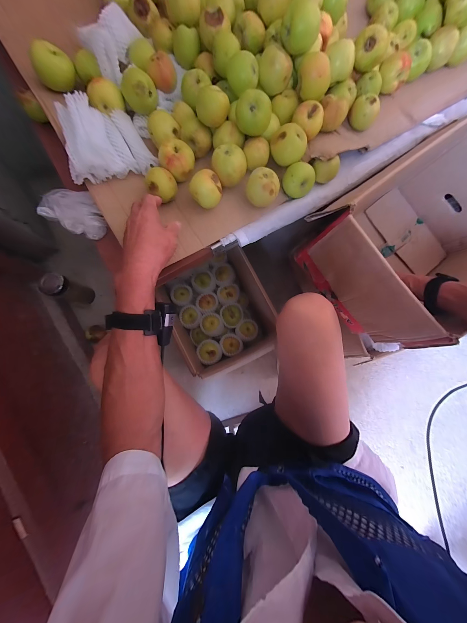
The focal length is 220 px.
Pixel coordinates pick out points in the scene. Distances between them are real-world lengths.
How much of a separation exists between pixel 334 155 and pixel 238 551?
0.602 metres

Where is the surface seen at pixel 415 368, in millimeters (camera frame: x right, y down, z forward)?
(696, 216, 831)

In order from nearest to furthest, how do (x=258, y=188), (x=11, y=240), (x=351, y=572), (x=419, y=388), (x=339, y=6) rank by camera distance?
(x=351, y=572) < (x=258, y=188) < (x=339, y=6) < (x=11, y=240) < (x=419, y=388)

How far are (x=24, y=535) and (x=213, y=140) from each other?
2.593 ft

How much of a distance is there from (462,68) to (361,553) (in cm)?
95.7

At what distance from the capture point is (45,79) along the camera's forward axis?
0.419 metres

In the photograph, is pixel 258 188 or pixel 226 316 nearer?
pixel 258 188

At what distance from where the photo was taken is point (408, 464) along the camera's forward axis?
0.772m

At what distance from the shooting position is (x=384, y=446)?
78.8 cm

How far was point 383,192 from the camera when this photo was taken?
612 mm

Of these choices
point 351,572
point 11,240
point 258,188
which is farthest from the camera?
point 11,240

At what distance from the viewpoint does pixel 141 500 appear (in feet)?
0.741

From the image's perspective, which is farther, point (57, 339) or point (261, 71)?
point (57, 339)

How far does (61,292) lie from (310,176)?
0.763 metres

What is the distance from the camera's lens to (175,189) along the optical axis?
428mm

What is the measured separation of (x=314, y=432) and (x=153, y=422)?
0.267 meters

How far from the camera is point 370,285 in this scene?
1.252ft

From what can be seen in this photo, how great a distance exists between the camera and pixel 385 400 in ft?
2.648

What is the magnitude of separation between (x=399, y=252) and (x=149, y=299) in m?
0.682

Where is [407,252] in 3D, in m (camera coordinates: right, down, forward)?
(0.492, -0.168, 0.614)

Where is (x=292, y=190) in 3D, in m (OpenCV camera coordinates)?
(0.119, -0.246, 0.442)

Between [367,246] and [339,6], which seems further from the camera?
[339,6]

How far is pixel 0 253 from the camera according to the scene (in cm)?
64.9
